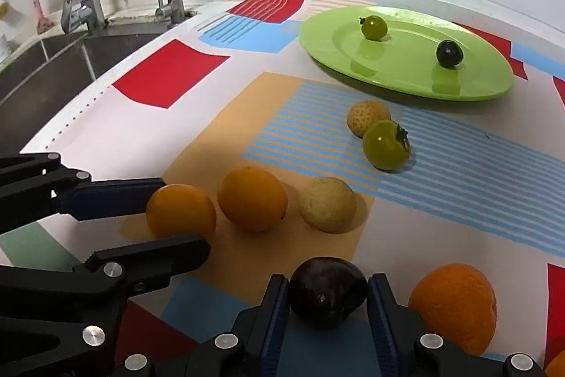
Which one is deeper in the image, the dark purple fruit near column 327, row 288 or the small yellow fruit near column 327, row 202?
[A] the small yellow fruit
[B] the dark purple fruit
Answer: [A] the small yellow fruit
How wide does the small yellow fruit near column 327, row 202 measure? A rough figure will do.
Answer: 1 in
Grasp planning: width of the dark purple fruit near column 327, row 288?
[A] 1 in
[B] 2 in
Answer: [A] 1 in
Camera-to-plate near column 399, row 61 range?
[A] 20 in
[B] 11 in
Answer: [B] 11 in
